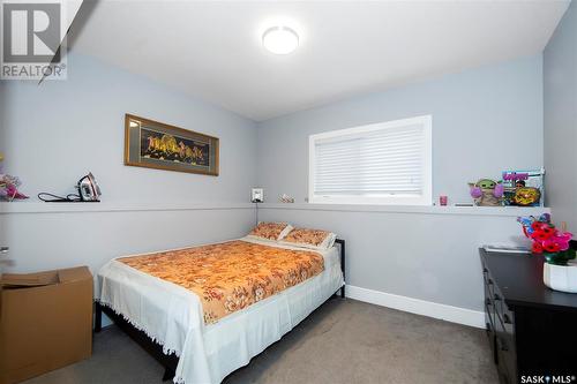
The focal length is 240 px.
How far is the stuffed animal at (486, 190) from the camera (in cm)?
225.0
